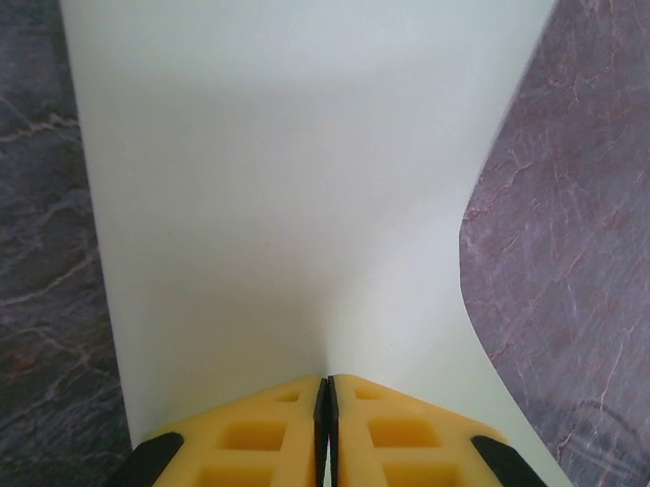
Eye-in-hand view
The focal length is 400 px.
Is it the surface at <525, 310> or the surface at <276, 43> that's farther from the camera? Reply in plain English. Checking the surface at <525, 310> against the surface at <276, 43>, the farther from the camera turns out to be the surface at <525, 310>.
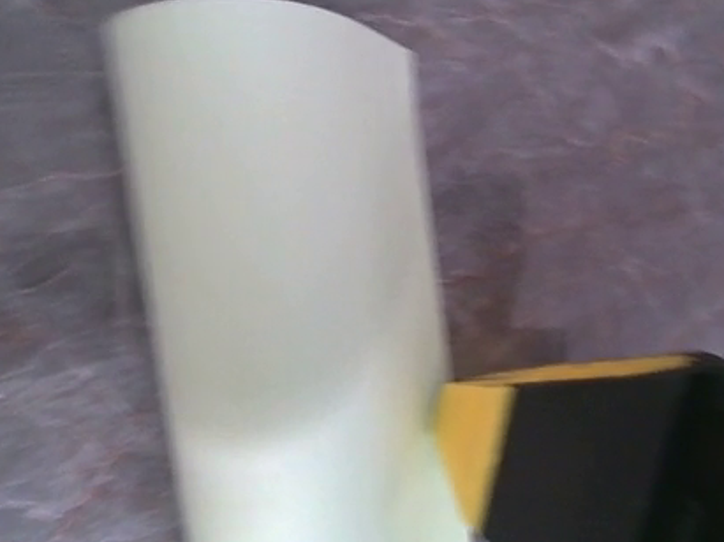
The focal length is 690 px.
Is it the surface at <66, 395> or the surface at <673, 111> that's farther from the camera? Reply in plain English. Checking the surface at <66, 395> against the surface at <673, 111>, the farther from the camera turns out to be the surface at <673, 111>.
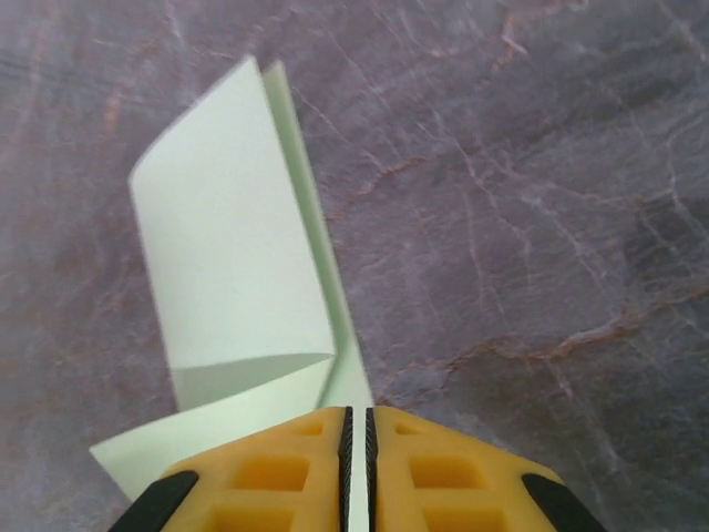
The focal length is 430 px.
Is it the surface at <108, 181> or the surface at <18, 282> that's farther from the camera? Reply in plain English. Checking the surface at <108, 181> against the surface at <18, 282>, the farther from the camera turns out to be the surface at <18, 282>.
